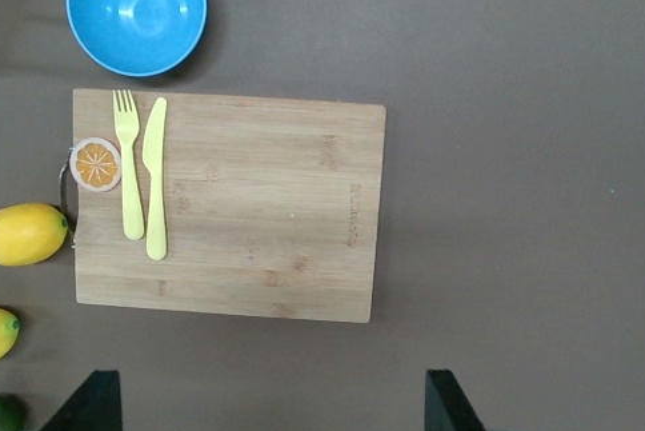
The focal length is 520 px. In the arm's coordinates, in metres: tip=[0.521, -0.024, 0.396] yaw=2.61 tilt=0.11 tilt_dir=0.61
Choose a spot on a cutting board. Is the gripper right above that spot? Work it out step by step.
Cutting board: pixel (271, 180)
Going straight down, the gripper lands at: (313, 177)
Offset right in the image ≈ -0.044 m
Offset up in the image ≈ -0.003 m
Image right, in the arm's axes = (cos(yaw), sin(yaw)) = (cos(2.61), sin(2.61)) = (-0.862, 0.507)
Image up, in the arm's axes = (-sin(yaw), cos(yaw)) = (-0.507, -0.862)
Move = offset right × image right + offset up × image up = -0.044 × (-0.862, 0.507) + (-0.003) × (-0.507, -0.862) = (0.039, -0.020) m
Goal = tip + move = (0.521, -0.024) + (0.039, -0.020) = (0.560, -0.044) m
Distance to move = √(0.039² + (-0.020)²) = 0.044 m
Lined up (within 0.02 m)? 0.044 ≥ 0.02, so no
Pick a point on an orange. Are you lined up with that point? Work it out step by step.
Orange: pixel (96, 163)
Going straight down, the gripper lands at: (313, 177)
Offset right in the image ≈ -0.229 m
Offset up in the image ≈ 0.018 m
Image right, in the arm's axes = (cos(yaw), sin(yaw)) = (cos(2.61), sin(2.61)) = (-0.862, 0.507)
Image up, in the arm's axes = (-sin(yaw), cos(yaw)) = (-0.507, -0.862)
Move = offset right × image right + offset up × image up = -0.229 × (-0.862, 0.507) + 0.018 × (-0.507, -0.862) = (0.188, -0.132) m
Goal = tip + move = (0.521, -0.024) + (0.188, -0.132) = (0.709, -0.156) m
Distance to move = √(0.188² + (-0.132)²) = 0.230 m
Lined up (within 0.02 m)? 0.230 ≥ 0.02, so no
